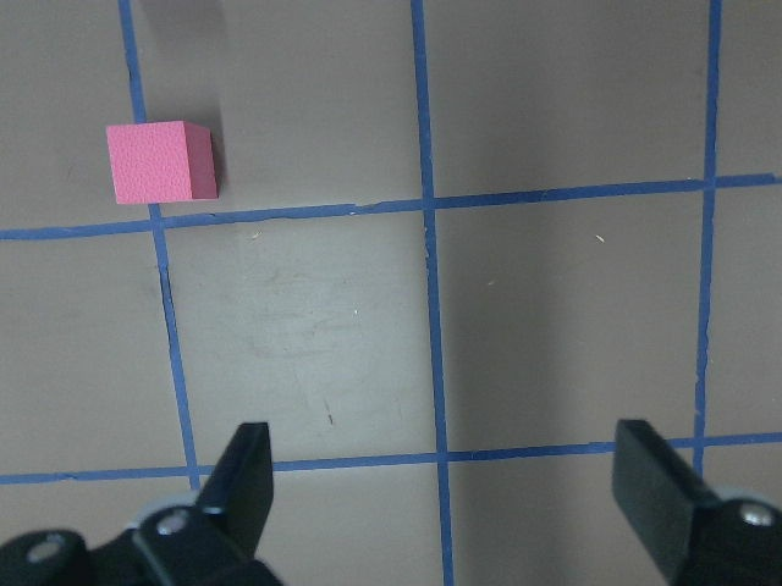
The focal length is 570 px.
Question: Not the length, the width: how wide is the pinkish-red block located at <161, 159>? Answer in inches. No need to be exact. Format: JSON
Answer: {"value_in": 3}

